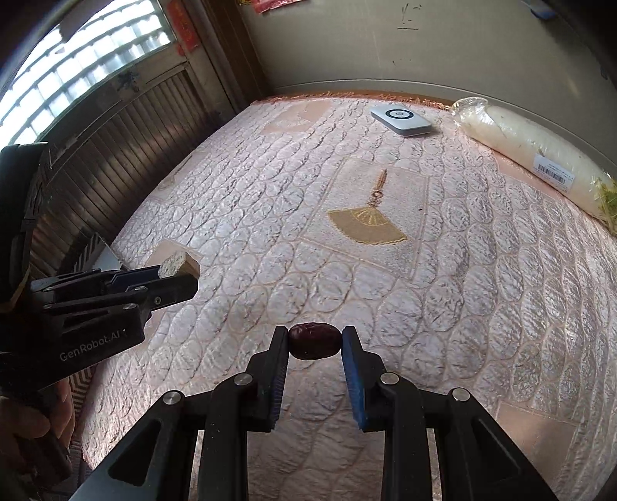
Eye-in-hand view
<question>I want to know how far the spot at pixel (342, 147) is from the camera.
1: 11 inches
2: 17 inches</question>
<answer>1</answer>
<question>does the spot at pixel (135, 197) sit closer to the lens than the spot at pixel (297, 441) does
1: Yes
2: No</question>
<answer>2</answer>
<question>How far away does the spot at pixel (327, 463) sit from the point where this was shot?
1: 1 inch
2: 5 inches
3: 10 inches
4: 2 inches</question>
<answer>2</answer>
